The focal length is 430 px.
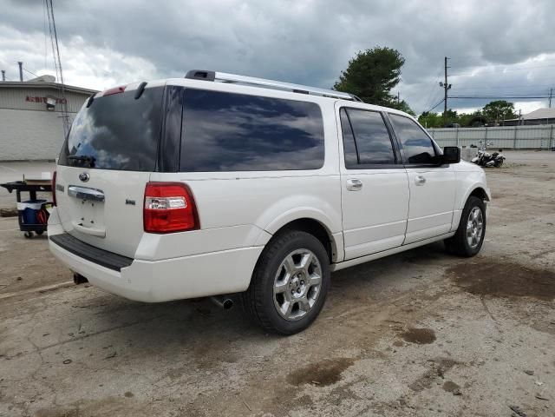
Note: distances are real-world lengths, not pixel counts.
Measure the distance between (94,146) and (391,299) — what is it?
9.73ft

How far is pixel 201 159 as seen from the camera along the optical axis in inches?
108

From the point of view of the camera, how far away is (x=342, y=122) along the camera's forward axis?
12.3ft

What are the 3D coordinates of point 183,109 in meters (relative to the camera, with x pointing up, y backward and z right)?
(0.64, -2.73, -0.60)

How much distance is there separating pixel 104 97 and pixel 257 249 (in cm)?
165

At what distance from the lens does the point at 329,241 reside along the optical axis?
3.67 metres

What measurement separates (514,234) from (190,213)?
244 inches

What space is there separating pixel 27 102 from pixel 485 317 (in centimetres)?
2468

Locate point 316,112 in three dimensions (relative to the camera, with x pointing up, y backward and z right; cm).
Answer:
(80, -355, 32)

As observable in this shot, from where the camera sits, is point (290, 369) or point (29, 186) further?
point (29, 186)

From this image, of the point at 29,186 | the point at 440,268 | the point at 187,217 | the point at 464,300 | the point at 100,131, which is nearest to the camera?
the point at 187,217

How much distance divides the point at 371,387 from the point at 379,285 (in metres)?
1.98

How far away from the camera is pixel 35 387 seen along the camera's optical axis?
8.84ft

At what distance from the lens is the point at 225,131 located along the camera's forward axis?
2896 millimetres

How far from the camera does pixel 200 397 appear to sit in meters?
2.58

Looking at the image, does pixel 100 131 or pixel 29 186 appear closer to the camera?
pixel 100 131

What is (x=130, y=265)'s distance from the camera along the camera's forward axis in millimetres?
2676

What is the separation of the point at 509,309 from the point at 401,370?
5.33 feet

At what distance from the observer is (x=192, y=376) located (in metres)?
2.81

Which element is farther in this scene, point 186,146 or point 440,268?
point 440,268

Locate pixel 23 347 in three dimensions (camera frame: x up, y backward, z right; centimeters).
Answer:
(-105, -321, -191)

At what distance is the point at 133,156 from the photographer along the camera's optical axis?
2752 millimetres

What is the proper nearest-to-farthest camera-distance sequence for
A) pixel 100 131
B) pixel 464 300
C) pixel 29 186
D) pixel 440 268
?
pixel 100 131, pixel 464 300, pixel 440 268, pixel 29 186
